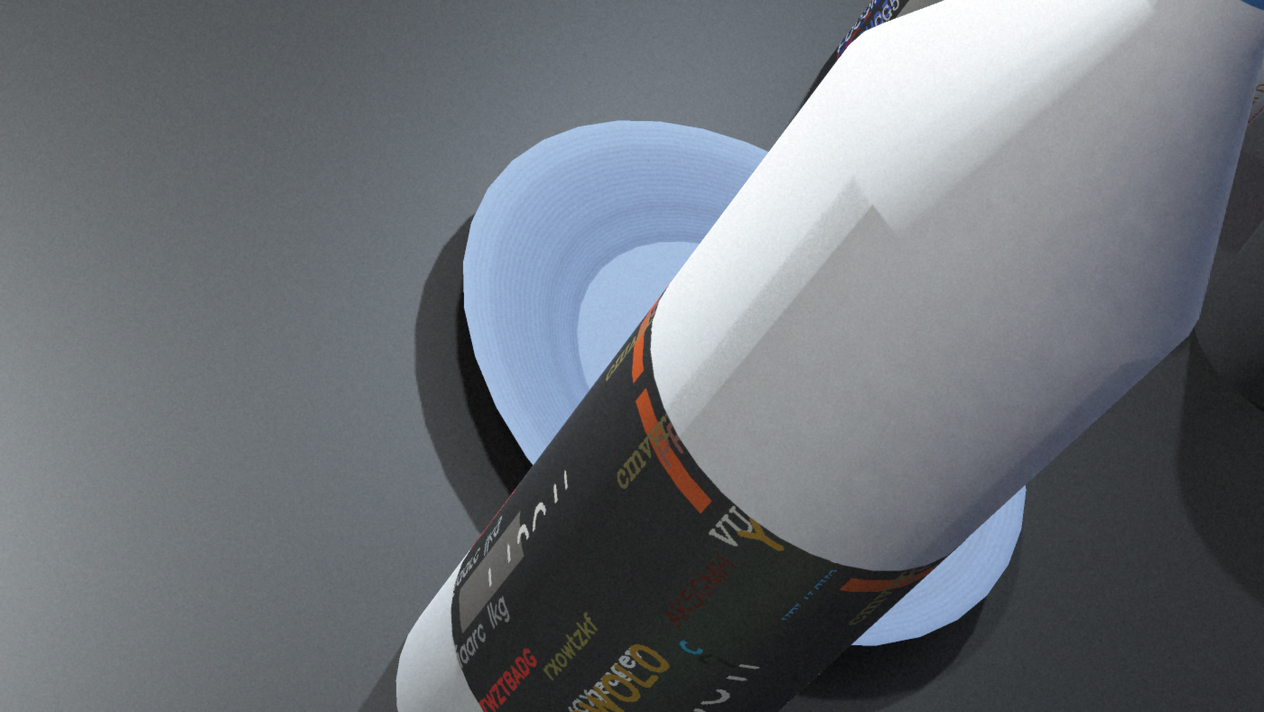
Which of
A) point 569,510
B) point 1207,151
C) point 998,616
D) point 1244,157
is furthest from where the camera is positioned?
point 1244,157

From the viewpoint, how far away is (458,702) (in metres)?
0.483

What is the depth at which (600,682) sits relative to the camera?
17.49 inches

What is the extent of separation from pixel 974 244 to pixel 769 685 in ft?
0.468

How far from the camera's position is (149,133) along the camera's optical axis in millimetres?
596

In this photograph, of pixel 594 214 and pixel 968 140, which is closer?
pixel 968 140

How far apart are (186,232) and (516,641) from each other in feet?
0.638

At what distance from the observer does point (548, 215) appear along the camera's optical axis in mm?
639

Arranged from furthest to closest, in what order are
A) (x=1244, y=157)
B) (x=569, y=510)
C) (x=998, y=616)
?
(x=1244, y=157) > (x=998, y=616) > (x=569, y=510)

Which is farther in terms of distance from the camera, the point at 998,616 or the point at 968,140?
the point at 998,616

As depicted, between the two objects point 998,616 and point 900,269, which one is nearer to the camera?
point 900,269

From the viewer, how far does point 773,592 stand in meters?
0.407

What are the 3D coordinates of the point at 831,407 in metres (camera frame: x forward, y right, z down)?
(0.369, 0.039, 0.010)

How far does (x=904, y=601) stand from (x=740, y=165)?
184mm

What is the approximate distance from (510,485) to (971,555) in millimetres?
162

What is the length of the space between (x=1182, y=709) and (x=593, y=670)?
11.62 inches

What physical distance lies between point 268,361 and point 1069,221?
0.294m

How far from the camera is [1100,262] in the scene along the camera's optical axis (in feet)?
1.115

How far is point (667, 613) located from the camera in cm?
42.1

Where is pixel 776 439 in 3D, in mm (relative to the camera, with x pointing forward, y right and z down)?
(380, 29, 17)

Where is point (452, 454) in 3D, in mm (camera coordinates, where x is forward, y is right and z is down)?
(574, -55, 30)

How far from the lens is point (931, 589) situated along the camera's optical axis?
24.11 inches

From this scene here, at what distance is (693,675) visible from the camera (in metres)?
0.433
